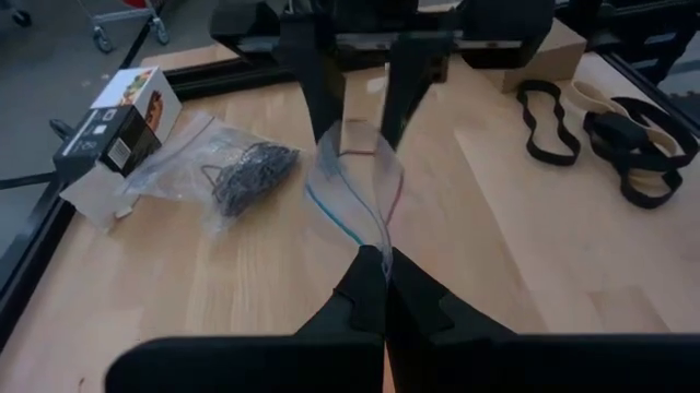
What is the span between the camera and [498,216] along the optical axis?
0.349 meters

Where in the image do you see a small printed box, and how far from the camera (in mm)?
(121, 127), 410 mm

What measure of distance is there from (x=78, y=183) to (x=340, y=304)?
39.5 centimetres

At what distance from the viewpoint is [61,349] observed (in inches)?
12.32

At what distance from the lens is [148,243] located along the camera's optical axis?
38.1cm

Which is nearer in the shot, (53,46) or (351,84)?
(351,84)

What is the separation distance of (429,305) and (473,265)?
26.9cm

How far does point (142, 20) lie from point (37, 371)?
10.356 ft

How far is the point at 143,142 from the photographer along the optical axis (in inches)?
17.53

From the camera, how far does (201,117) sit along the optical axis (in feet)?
1.539

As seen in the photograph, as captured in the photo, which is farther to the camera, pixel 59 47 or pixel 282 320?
pixel 59 47

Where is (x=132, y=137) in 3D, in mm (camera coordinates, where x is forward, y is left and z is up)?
(426, 266, 76)

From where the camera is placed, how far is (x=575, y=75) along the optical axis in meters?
0.475

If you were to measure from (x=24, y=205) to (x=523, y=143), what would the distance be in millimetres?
1992

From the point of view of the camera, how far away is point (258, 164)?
393 mm

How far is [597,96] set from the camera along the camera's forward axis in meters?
0.409

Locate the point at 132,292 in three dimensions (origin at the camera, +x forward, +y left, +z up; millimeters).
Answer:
(343, 215, -90)

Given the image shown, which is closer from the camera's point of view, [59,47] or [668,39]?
[668,39]
